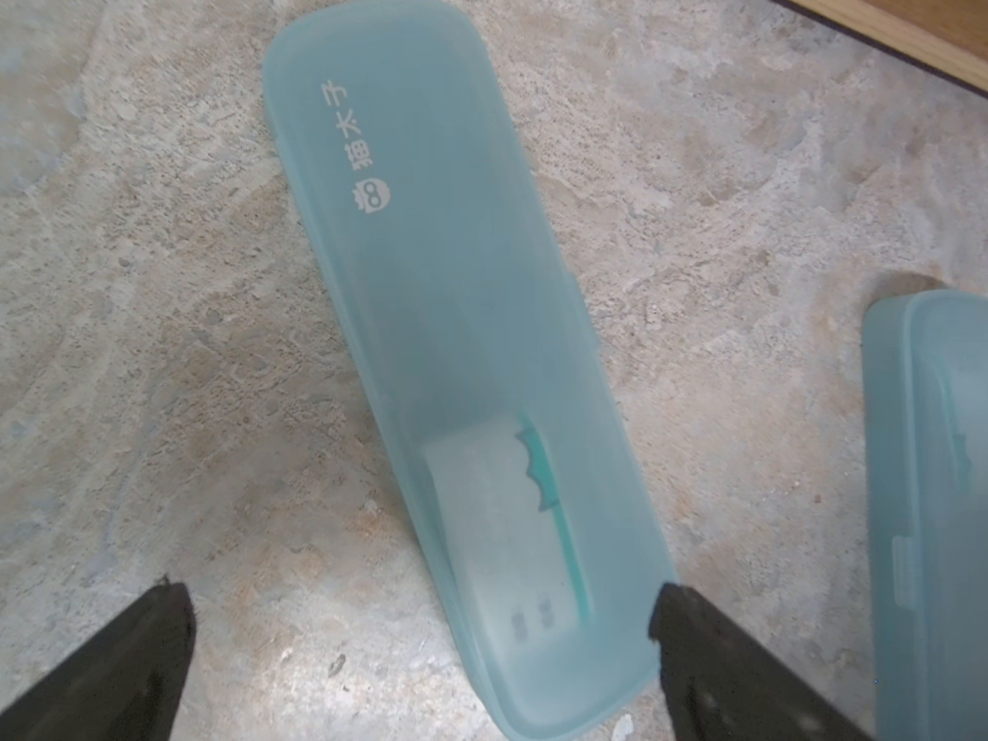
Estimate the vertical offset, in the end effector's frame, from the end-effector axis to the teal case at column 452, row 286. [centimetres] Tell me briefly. Around 2.2 cm up, I think.
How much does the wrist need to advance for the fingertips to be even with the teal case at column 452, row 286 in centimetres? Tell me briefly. Approx. 8.7 cm.
